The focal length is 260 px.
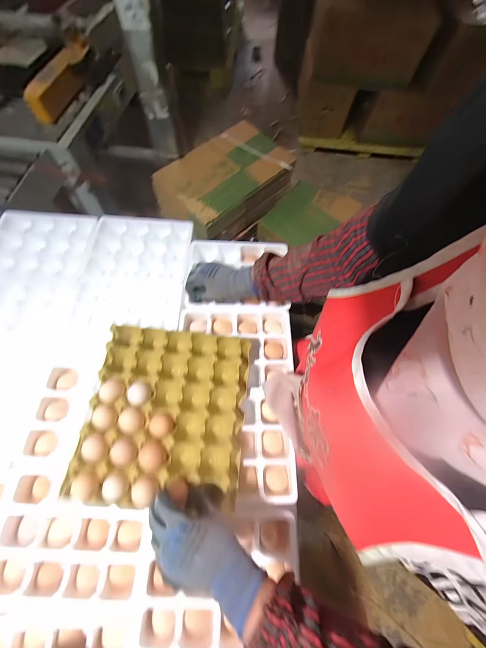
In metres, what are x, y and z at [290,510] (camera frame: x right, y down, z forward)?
(0.081, 0.318, 0.440)

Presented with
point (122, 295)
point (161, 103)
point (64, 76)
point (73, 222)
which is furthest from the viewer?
point (64, 76)

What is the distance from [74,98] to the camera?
1114 mm

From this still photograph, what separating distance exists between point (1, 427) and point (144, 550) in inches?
13.73

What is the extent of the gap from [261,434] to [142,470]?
0.693ft

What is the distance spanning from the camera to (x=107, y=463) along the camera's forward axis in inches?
16.84

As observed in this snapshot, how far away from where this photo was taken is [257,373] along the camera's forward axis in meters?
0.562

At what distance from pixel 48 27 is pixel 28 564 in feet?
5.725

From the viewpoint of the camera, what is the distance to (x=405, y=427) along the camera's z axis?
161mm

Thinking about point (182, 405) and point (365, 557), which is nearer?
point (365, 557)

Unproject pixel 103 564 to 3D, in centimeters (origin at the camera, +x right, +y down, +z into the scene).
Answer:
(-22.1, 38.0, 40.9)

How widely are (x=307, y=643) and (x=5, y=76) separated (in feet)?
6.294

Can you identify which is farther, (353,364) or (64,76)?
(64,76)

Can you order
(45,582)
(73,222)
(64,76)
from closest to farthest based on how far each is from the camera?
(45,582) < (73,222) < (64,76)

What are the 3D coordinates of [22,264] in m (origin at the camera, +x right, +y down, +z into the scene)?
(-0.537, -0.144, 0.631)

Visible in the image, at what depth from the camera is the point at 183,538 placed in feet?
1.040

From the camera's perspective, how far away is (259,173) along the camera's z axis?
90.2cm

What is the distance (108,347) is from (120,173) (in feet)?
4.125

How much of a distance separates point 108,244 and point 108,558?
2.092 ft

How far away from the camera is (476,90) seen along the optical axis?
193mm

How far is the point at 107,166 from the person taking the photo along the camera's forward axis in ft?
4.184

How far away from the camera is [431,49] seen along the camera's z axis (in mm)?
1627

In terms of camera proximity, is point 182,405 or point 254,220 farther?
point 254,220
